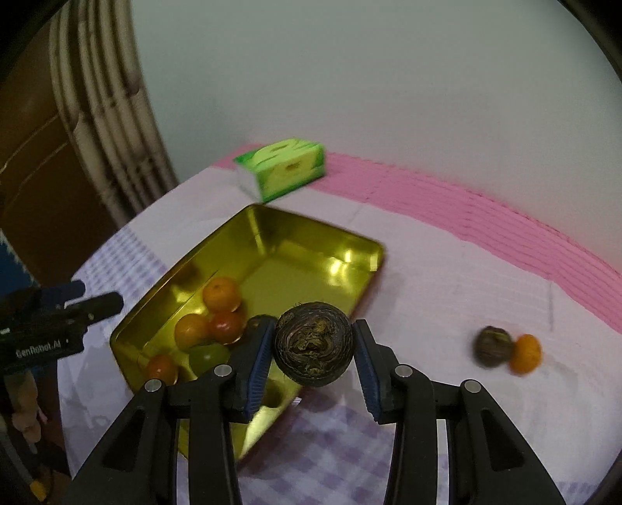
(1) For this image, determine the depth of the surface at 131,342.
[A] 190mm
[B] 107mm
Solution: [A] 190mm
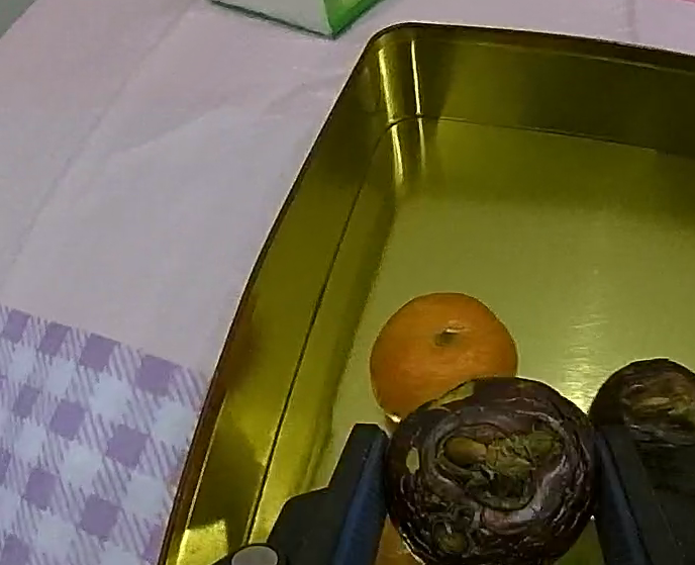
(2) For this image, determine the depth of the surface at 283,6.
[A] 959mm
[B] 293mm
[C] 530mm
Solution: [B] 293mm
